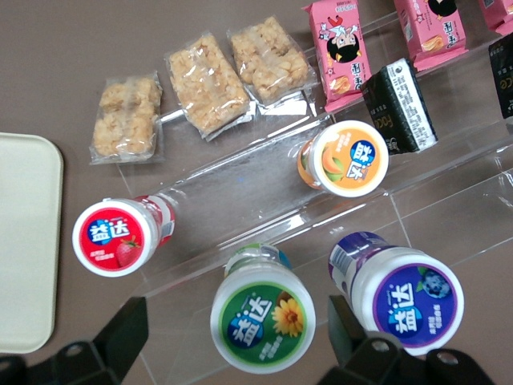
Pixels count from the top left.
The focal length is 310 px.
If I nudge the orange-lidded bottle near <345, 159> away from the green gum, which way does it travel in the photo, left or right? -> right
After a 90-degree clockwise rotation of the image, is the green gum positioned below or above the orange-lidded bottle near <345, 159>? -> above
